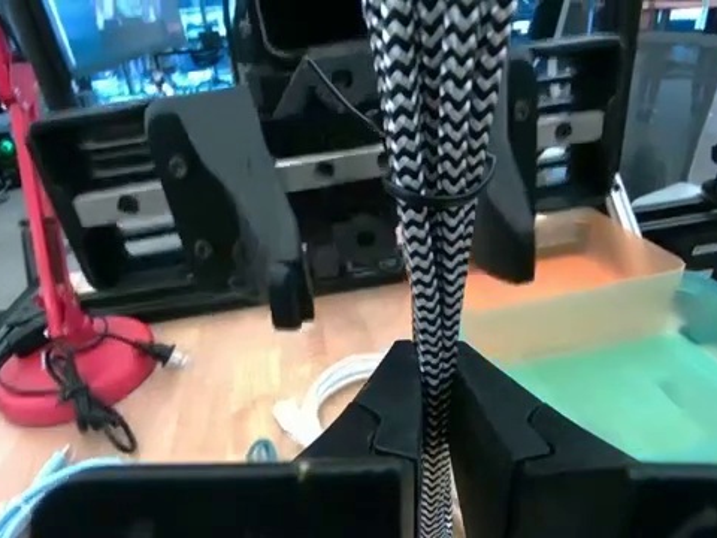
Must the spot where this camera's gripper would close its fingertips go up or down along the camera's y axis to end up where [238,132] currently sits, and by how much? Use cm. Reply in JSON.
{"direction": "up", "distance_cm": 5.5}

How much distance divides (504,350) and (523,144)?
0.331 m

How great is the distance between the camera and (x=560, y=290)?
55.8cm

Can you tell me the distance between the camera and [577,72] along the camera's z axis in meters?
0.162

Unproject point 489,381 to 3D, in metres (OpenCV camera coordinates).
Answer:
(0.022, 0.019, 0.082)

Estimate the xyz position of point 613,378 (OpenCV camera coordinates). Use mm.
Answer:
(231, 100, 425)

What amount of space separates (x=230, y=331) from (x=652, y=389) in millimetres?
433

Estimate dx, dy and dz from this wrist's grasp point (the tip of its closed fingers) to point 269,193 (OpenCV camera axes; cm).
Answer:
(-3.5, -3.7, 0.0)

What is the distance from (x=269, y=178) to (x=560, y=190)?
4.76 inches

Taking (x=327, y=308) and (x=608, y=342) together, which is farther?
(x=327, y=308)

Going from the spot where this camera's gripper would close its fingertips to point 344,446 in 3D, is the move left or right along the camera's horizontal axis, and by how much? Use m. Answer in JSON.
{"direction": "left", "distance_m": 0.018}

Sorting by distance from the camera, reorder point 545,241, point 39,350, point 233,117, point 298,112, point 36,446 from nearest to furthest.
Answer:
point 233,117 < point 298,112 < point 36,446 < point 39,350 < point 545,241

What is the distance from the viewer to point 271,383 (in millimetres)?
471

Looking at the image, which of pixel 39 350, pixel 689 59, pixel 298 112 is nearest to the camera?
pixel 298 112

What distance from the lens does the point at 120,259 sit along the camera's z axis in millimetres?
169

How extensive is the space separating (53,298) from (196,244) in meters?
0.414

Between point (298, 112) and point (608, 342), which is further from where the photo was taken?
point (608, 342)

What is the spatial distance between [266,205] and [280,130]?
0.188ft

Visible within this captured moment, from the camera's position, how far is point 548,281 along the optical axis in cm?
57.7

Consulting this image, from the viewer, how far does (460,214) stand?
71 mm

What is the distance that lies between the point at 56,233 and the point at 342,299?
30.6cm

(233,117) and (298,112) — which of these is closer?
(233,117)

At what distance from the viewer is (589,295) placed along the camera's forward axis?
43.8 centimetres

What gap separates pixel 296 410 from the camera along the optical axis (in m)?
0.425

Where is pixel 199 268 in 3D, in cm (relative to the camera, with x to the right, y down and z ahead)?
(-4.7, 0.0, 14.7)

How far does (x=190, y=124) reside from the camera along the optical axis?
127mm

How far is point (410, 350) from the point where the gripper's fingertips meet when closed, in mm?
12
